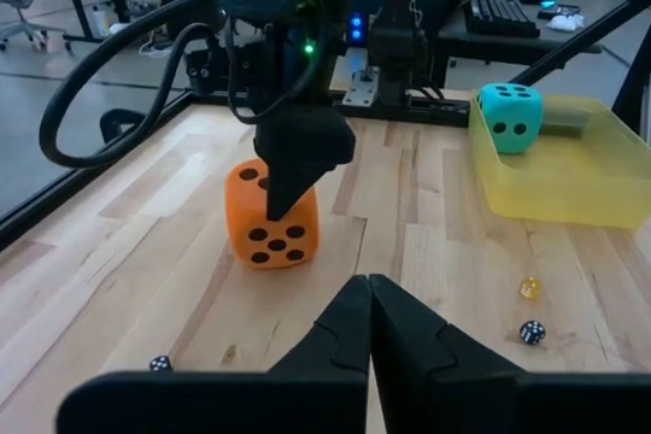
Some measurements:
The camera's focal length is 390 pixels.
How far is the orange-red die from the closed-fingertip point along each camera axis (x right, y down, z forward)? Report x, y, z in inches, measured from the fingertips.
(-2.6, 0.1, 9.8)
